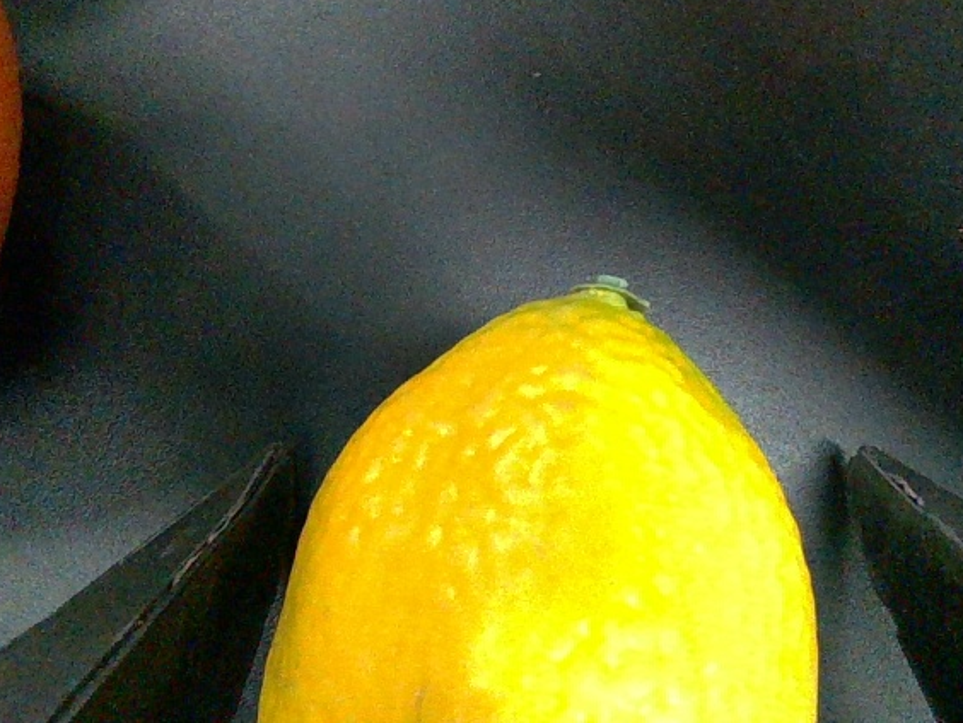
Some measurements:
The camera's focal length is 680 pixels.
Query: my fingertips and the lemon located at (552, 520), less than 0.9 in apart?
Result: no
